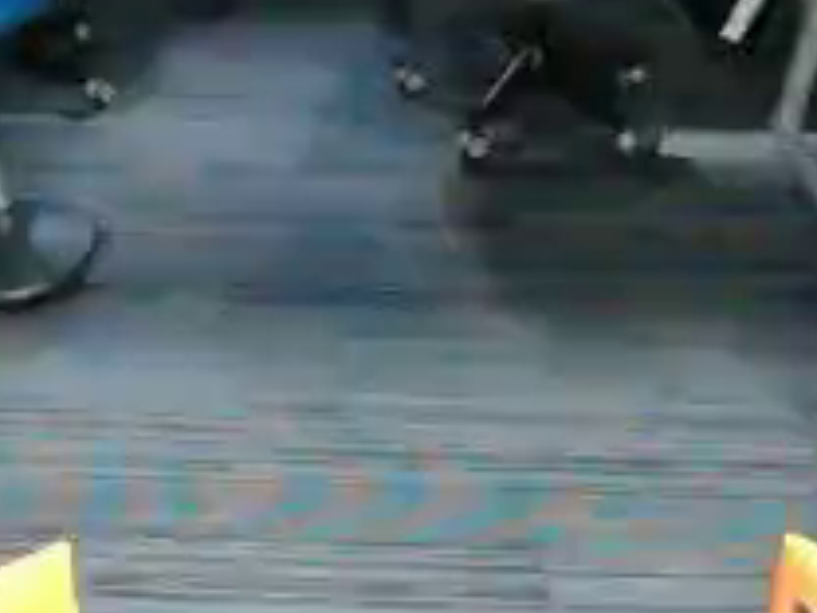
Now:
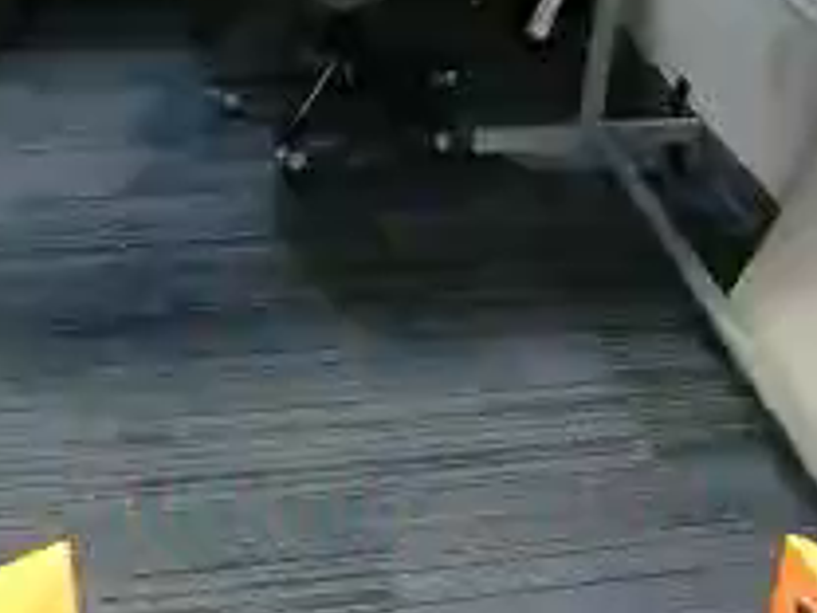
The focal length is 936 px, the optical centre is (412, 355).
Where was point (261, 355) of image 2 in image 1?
[432, 339]
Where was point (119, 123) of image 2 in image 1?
[307, 99]
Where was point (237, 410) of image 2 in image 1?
[406, 391]
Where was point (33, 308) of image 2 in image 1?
[218, 270]
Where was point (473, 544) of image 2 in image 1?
[634, 554]
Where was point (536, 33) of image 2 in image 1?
[730, 36]
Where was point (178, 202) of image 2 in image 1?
[359, 180]
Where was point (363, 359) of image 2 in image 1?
[533, 354]
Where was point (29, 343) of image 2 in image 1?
[213, 304]
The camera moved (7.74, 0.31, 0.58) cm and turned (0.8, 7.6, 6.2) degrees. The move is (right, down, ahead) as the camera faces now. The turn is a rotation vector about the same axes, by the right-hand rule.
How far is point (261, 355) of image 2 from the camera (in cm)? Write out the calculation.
Match in image 1: (432, 339)
Lens distortion: small
Corrected for the turn = (432, 339) rotated by (-0.8, -7.6, -6.2) degrees = (307, 357)
Shift in x = 307 - 261 = 46 px
Pixels from centre = 307 - 412 = -105 px
Depth = (focal length * move right - pixels from centre * move ahead) / shift = (936 * 7.74 - (-105) * 0.58) / 46 = (7244.64 - (-60.9)) / 46 = 7305.54 / 46 = 158.8 cm
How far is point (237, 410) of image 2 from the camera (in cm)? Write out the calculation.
Match in image 1: (406, 391)
Lens distortion: small
Corrected for the turn = (406, 391) rotated by (-0.8, -7.6, -6.2) degrees = (286, 412)
Shift in x = 286 - 237 = 49 px
Pixels from centre = 286 - 412 = -126 px
Depth = (focal length * move right - pixels from centre * move ahead) / shift = (936 * 7.74 - (-126) * 0.58) / 49 = (7244.64 - (-73.08)) / 49 = 7317.72 / 49 = 149.3 cm
